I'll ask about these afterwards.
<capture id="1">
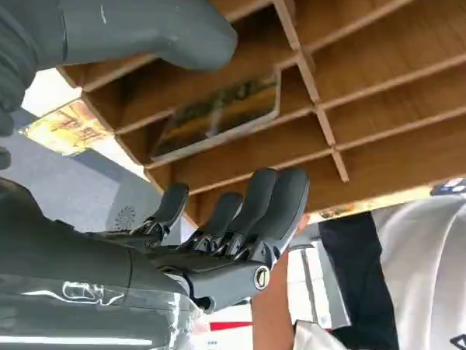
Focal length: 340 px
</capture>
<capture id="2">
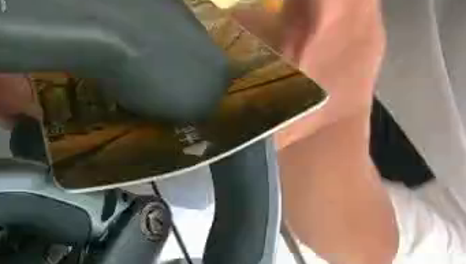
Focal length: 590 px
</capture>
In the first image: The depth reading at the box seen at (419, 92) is 16.2 cm.
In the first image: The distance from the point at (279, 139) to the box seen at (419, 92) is 7.5 cm.
